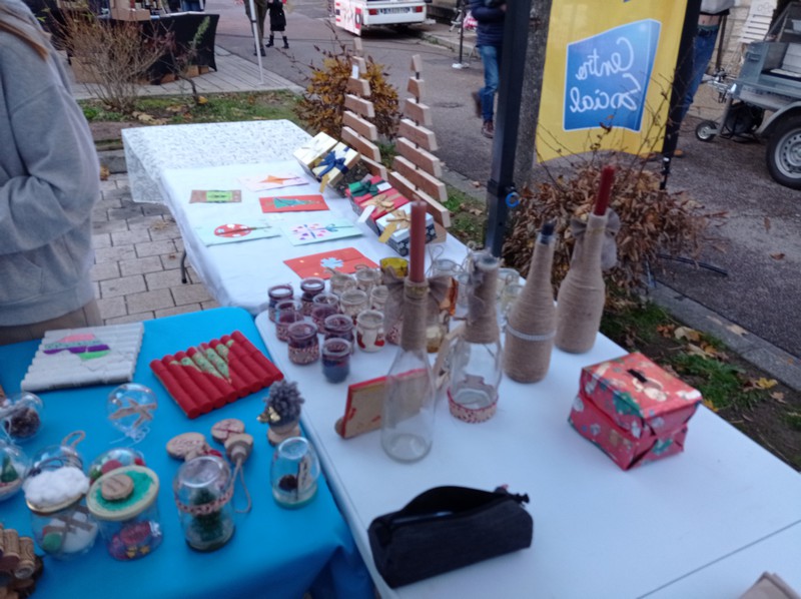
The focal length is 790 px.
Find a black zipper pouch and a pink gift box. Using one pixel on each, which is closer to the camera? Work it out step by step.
Black zipper pouch: pixel (448, 533), depth: about 99.7 cm
Pink gift box: pixel (633, 410), depth: about 114.1 cm
Depths: 99.7 < 114.1
Closer: black zipper pouch
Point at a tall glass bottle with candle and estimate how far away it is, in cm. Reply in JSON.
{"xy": [412, 364], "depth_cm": 117.9}
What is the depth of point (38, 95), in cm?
126.5
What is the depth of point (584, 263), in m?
1.326
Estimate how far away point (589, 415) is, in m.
1.220
